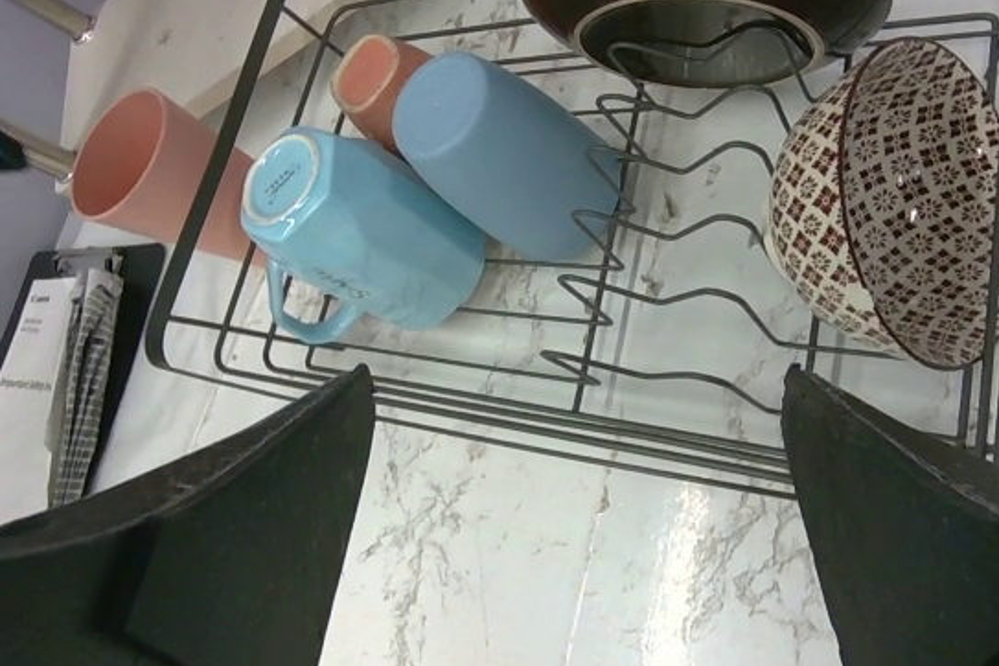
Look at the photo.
- Would a gripper moving from the blue cup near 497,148 to the light-blue mug near 344,221 need to go rightward in the frame?
= no
- Turned upside down by a half turn, would the image show the light-blue mug near 344,221 in its left half?
= no
